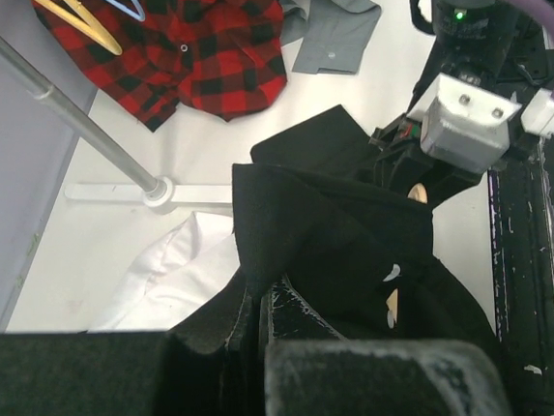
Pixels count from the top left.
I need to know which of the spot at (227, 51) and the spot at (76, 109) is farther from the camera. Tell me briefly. Probably the spot at (227, 51).
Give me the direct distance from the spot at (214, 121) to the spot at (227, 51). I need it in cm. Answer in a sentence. It's about 12.1 centimetres.
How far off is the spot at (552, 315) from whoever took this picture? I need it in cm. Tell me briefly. Estimated at 41.0 centimetres.
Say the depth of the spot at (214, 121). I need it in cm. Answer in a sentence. The depth is 64.7 centimetres.
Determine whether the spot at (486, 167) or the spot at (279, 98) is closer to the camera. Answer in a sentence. It looks like the spot at (486, 167) is nearer.
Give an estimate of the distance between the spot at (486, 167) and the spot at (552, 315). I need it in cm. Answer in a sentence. It's about 30.3 centimetres.
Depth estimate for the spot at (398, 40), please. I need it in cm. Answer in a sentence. It's roughly 60.8 centimetres from the lens.
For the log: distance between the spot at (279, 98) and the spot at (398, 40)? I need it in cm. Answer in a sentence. It comes to 21.8 centimetres.
